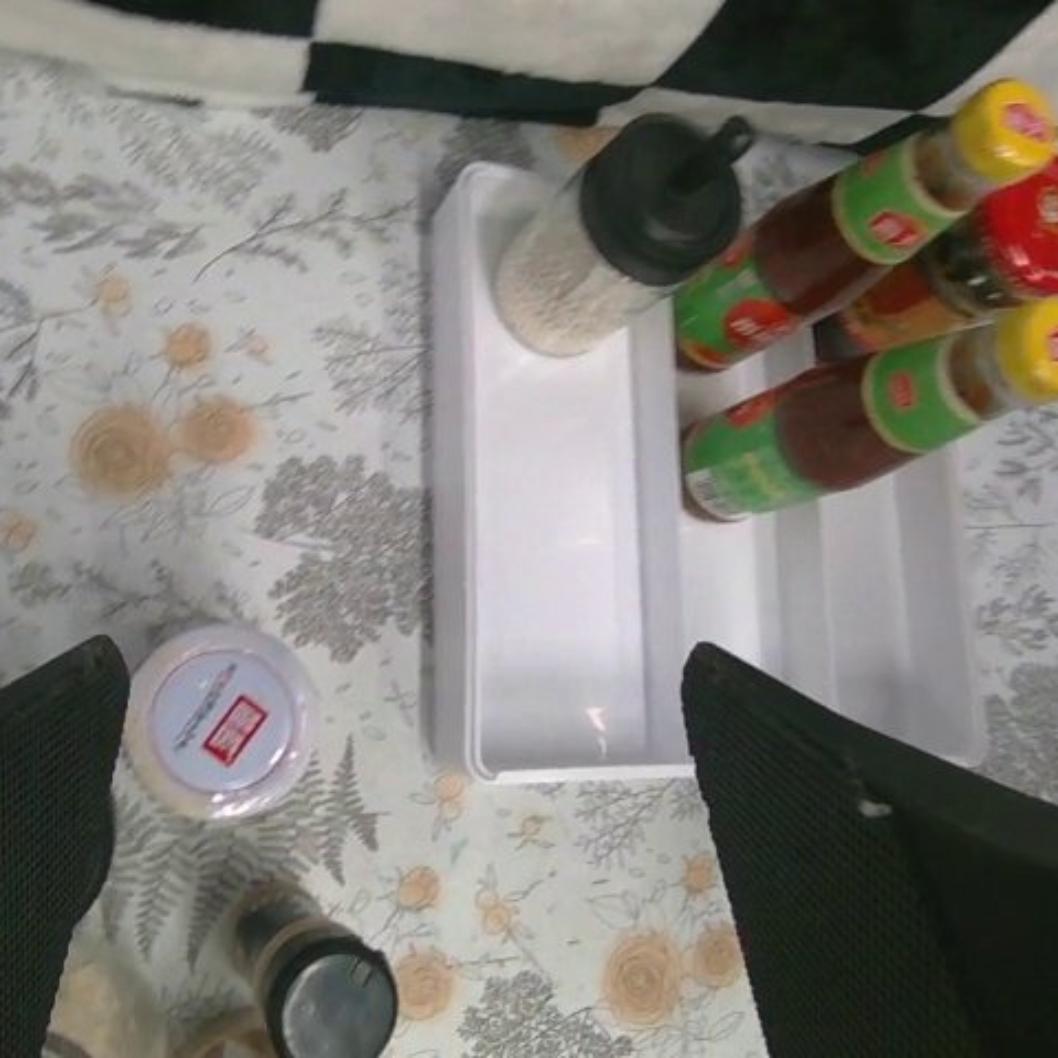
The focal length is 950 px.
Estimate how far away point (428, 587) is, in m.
0.424
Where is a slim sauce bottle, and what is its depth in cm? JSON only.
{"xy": [854, 221], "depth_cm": 35.6}
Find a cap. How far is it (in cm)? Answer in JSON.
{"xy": [1003, 122], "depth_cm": 30.4}
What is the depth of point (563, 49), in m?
0.384
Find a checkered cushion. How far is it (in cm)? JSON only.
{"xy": [834, 67], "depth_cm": 40.9}
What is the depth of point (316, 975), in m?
0.282
